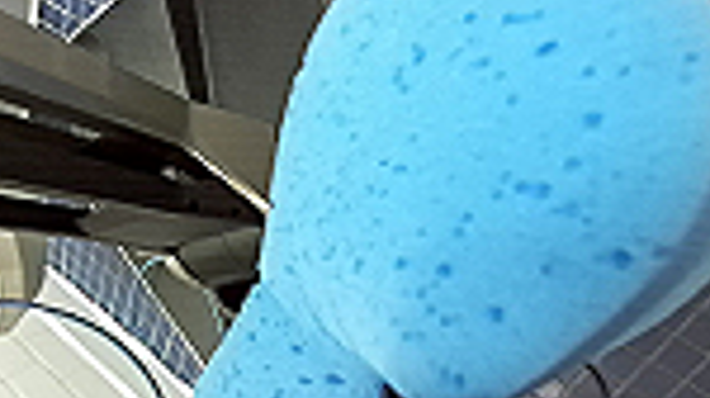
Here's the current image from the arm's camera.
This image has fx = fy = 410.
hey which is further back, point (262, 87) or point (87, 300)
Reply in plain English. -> Comparing point (262, 87) with point (87, 300), the object at greater depth is point (87, 300).
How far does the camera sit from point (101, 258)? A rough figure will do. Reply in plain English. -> The scene depth at point (101, 258) is 42 inches.
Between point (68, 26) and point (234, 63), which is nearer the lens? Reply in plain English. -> Point (234, 63) and point (68, 26) differ in depth, and the closer of them is point (234, 63).
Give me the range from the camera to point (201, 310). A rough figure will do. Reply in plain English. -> Point (201, 310) appears at a camera distance of 19 inches.
